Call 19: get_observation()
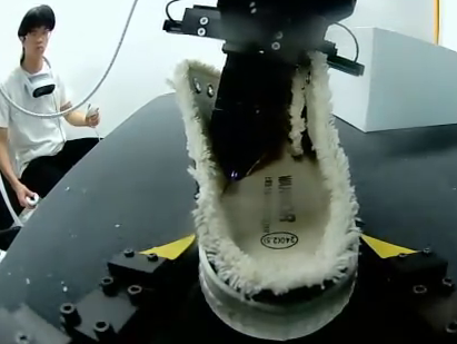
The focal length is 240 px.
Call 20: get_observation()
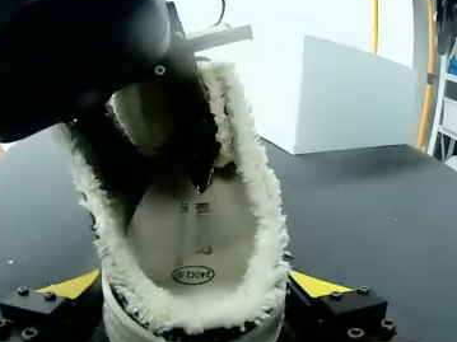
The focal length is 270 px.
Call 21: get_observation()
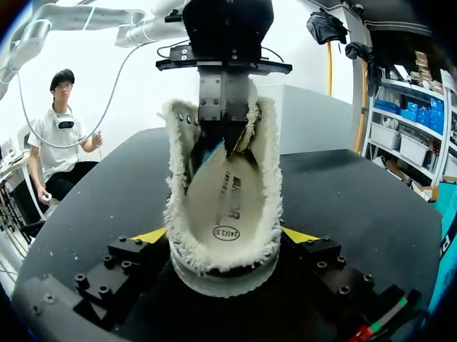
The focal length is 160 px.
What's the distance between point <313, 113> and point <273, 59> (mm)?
1335 mm

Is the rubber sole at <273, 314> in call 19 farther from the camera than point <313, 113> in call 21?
no

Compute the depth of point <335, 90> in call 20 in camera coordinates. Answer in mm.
305 mm

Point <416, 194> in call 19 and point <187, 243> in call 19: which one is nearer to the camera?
point <187, 243> in call 19

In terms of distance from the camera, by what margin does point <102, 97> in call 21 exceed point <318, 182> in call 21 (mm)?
809 mm

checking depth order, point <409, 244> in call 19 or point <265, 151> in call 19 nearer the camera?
point <409, 244> in call 19

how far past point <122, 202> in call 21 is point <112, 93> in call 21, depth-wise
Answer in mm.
875 mm

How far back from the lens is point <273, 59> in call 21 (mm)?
1207 mm

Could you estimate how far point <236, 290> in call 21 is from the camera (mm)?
71 mm

